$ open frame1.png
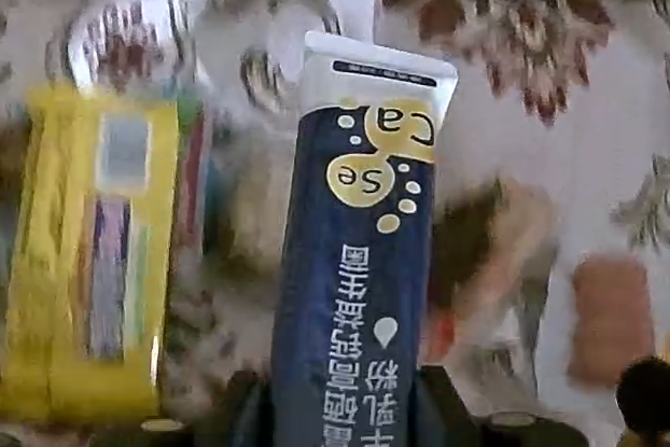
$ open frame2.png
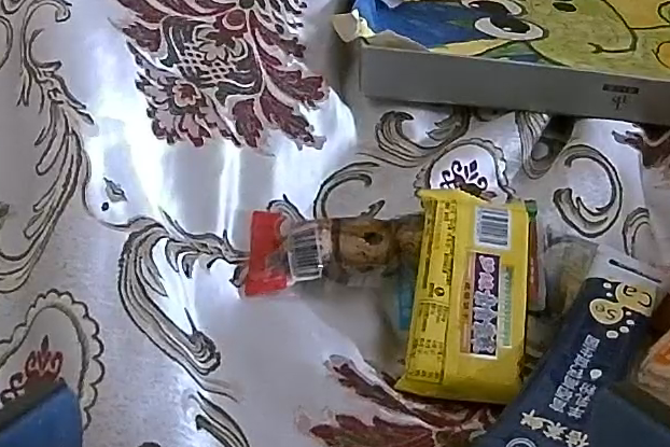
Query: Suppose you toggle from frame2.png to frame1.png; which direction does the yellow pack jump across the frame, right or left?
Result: Left.
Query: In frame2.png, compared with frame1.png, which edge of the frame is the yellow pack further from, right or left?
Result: Left.
